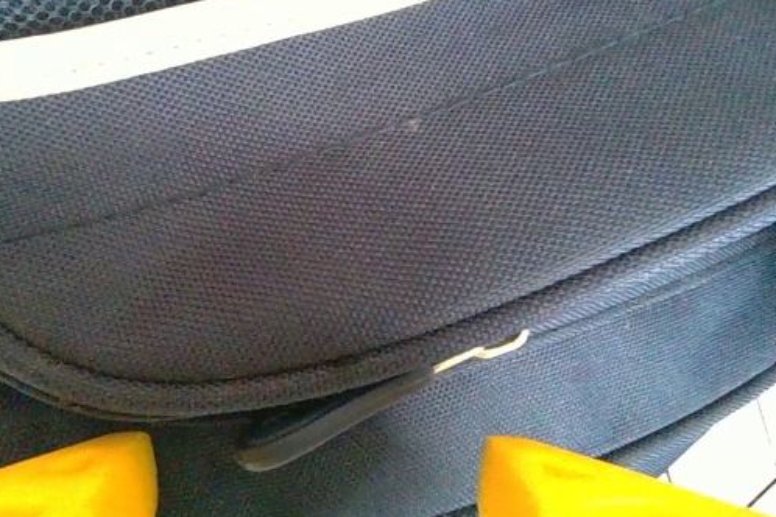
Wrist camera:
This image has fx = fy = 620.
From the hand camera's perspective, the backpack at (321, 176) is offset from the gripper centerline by 38 mm up.
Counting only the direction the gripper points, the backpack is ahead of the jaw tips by 23 mm.
